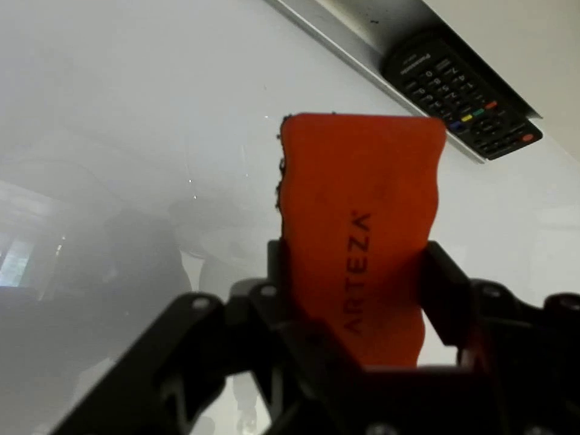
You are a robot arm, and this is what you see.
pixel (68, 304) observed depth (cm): 23.0
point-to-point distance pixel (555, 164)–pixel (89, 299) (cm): 54.5
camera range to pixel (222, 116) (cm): 28.7
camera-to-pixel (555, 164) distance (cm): 55.3
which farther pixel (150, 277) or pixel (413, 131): pixel (150, 277)
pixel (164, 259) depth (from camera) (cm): 26.2
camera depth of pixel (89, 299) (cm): 23.6
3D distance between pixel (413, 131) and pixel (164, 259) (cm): 17.2
